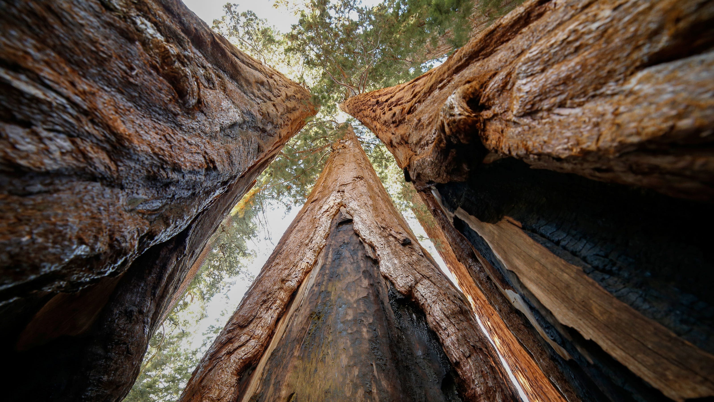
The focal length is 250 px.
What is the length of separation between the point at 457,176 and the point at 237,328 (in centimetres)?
196

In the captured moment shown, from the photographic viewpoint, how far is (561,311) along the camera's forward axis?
4.00 ft

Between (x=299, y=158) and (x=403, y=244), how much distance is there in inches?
237

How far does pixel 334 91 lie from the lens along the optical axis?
7715 mm

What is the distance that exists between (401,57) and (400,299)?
20.5 feet

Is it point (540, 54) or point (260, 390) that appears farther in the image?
point (260, 390)

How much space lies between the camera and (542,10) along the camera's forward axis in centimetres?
118

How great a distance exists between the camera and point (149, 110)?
1.23 meters

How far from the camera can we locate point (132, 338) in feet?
5.61

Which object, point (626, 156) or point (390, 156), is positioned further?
point (390, 156)

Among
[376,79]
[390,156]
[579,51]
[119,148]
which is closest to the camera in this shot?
[579,51]

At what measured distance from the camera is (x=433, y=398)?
127 centimetres

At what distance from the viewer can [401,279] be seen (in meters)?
1.83

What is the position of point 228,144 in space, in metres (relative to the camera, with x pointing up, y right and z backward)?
(0.44, -0.99, -1.90)

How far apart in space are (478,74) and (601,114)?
0.94m

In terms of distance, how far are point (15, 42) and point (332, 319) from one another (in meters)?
1.76

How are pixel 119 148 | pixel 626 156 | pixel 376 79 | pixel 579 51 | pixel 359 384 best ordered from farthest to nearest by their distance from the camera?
pixel 376 79, pixel 359 384, pixel 119 148, pixel 579 51, pixel 626 156

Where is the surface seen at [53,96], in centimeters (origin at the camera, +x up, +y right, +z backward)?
(34, -99, -80)

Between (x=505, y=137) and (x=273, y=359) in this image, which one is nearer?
(x=505, y=137)

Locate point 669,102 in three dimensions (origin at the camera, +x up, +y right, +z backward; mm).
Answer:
(228, 723, -568)

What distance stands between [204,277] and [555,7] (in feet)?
44.2

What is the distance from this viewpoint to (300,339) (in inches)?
61.1

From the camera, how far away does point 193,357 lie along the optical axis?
913 centimetres
